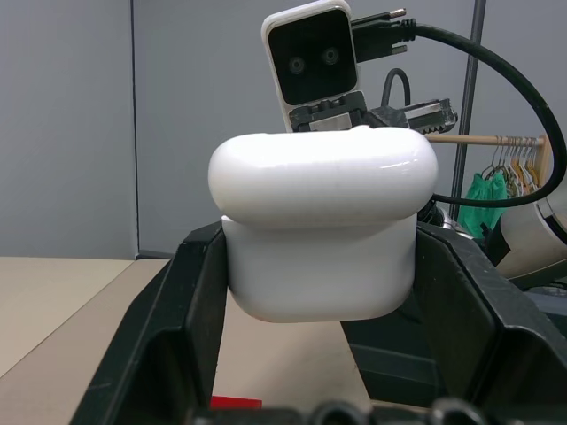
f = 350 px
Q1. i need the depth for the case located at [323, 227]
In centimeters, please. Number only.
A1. 8.6

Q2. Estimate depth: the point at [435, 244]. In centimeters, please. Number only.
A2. 8.2

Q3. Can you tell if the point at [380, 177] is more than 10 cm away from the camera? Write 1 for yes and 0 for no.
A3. 0

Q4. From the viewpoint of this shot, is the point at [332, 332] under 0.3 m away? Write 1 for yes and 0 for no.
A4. 0

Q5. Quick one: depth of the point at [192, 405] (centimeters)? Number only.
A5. 7.0

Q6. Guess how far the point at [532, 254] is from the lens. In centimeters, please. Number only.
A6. 27.1

